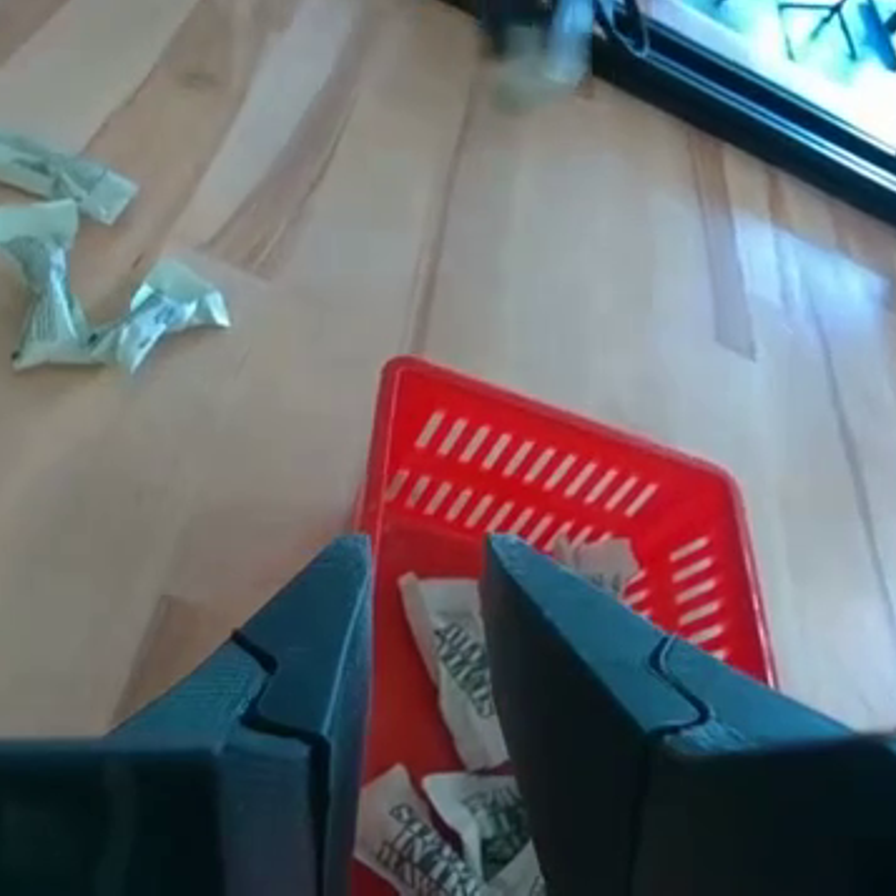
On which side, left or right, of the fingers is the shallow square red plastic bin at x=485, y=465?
right
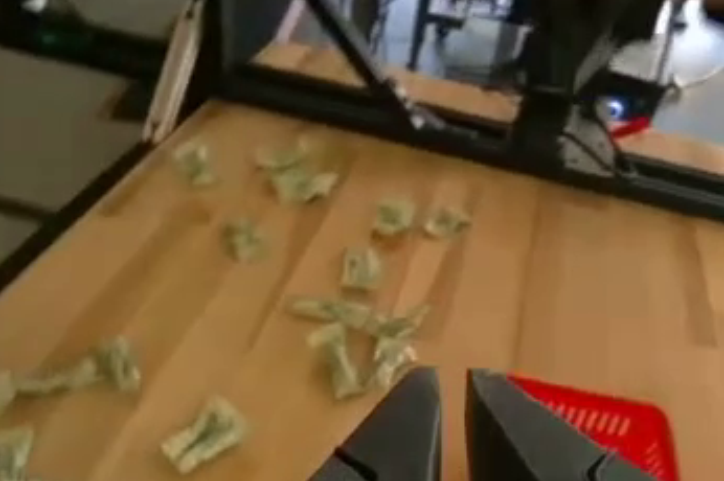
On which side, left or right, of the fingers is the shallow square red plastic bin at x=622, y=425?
right
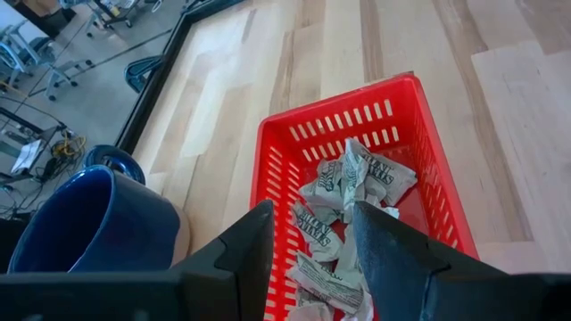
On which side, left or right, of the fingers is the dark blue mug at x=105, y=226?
left
